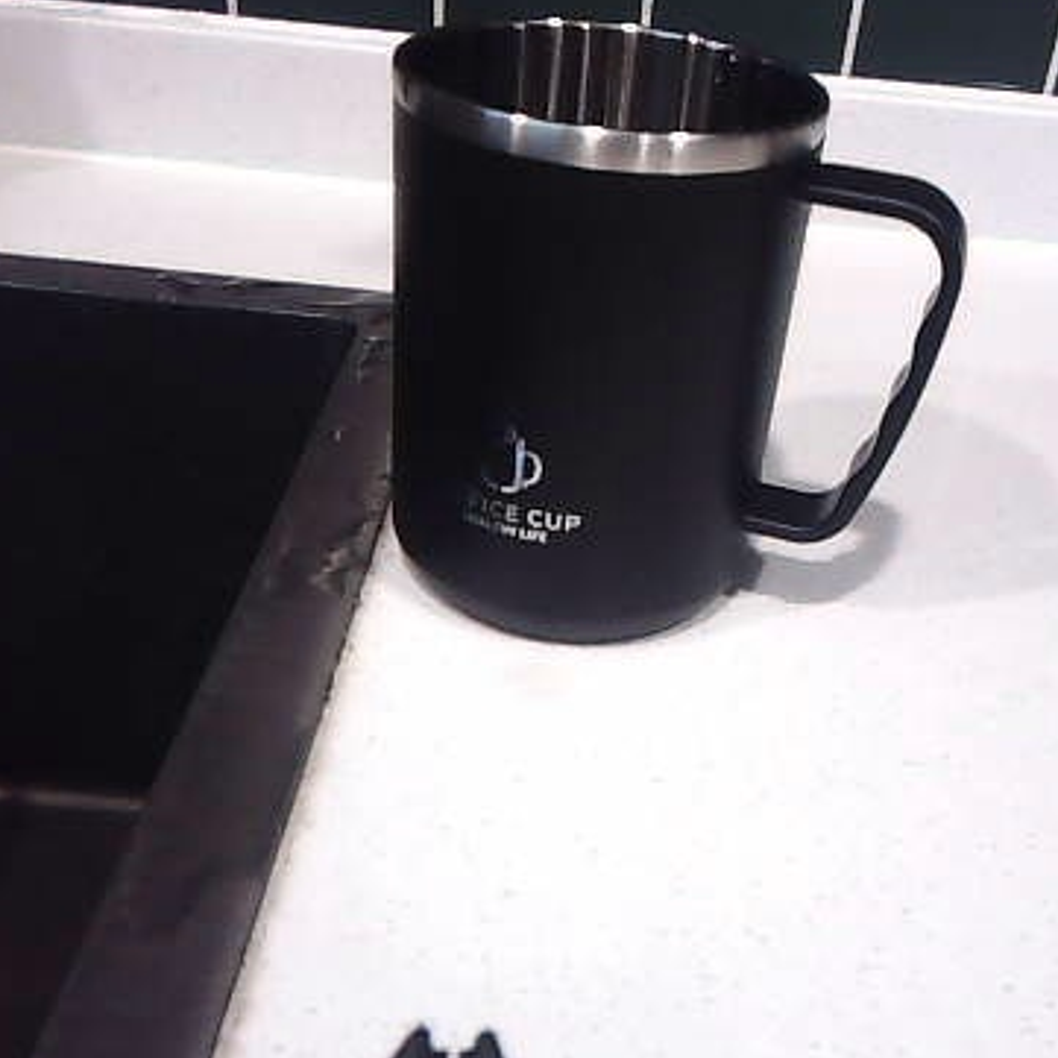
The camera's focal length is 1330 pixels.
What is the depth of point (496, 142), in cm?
23.0
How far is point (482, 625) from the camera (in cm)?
29.0
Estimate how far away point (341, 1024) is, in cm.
20.3
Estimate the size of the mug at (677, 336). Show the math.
Physical span ≈ 13.0 cm
Edges: (676, 629), (680, 34)
Span in pixels = √((680 - 676)² + (629 - 34)²) = 595 px
